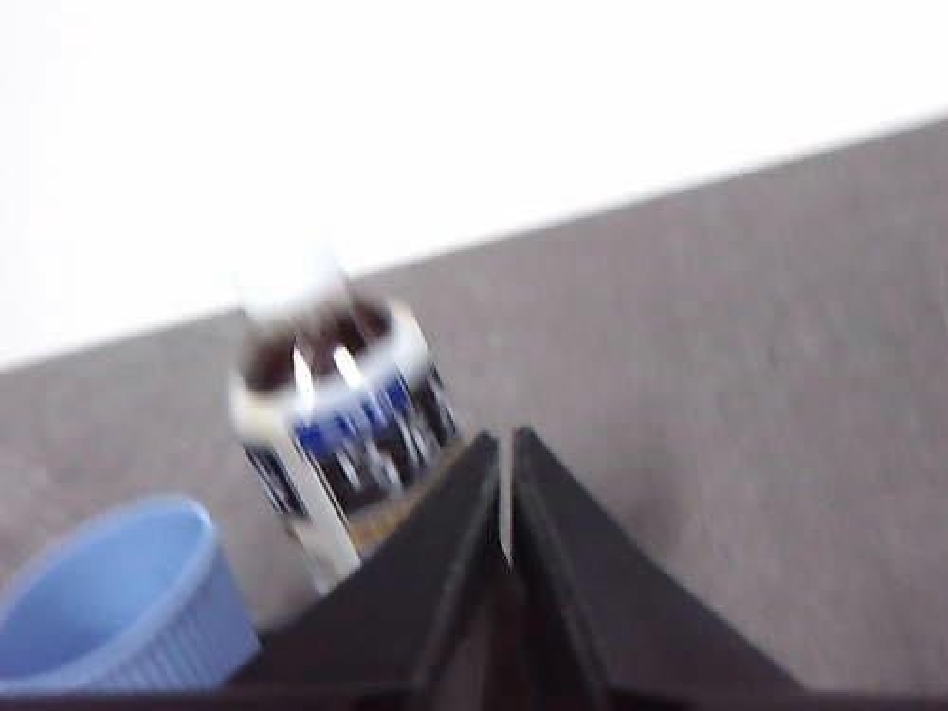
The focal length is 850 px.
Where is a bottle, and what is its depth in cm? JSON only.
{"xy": [344, 425], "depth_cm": 23.6}
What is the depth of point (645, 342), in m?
0.537
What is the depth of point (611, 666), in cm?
6.8
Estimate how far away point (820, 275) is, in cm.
54.7
